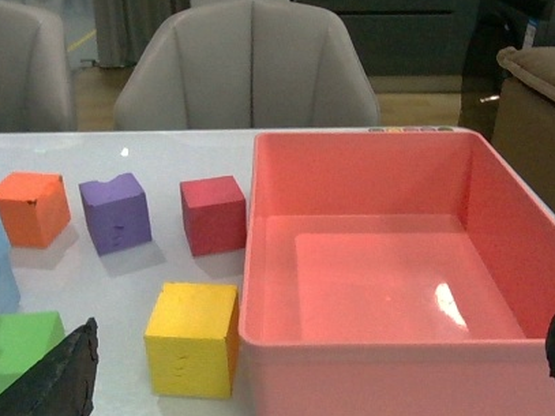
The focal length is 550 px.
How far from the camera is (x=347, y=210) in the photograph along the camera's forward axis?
637mm

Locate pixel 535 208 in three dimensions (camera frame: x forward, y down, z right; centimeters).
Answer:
(46.1, 0.0, 21.5)

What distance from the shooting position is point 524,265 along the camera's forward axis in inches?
18.68

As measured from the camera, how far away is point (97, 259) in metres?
0.57

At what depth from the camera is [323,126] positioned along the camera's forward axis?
1.03 m

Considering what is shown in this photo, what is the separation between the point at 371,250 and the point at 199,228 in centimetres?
18.3

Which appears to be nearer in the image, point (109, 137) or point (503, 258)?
point (503, 258)

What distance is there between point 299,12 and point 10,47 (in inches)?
21.92

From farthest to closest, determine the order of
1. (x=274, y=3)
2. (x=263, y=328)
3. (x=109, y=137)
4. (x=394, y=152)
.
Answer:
(x=274, y=3) > (x=109, y=137) > (x=394, y=152) > (x=263, y=328)

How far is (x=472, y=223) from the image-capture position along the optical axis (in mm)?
595

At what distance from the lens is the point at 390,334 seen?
1.546 feet

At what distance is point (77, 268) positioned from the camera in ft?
1.82

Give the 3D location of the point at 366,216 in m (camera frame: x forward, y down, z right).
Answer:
(0.637, 0.010, 0.102)

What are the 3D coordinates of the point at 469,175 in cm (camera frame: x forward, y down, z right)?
(60.5, -3.6, 21.1)

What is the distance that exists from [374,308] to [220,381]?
0.557 ft

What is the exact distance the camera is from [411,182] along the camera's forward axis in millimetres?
620

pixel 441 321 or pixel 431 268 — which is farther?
pixel 431 268

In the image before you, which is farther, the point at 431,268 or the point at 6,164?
the point at 6,164

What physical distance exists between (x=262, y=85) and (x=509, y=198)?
2.122 ft

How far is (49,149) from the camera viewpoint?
820 mm

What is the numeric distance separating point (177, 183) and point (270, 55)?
1.431ft

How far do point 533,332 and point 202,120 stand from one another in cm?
76.8

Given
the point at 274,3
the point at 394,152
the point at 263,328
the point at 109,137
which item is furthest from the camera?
the point at 274,3
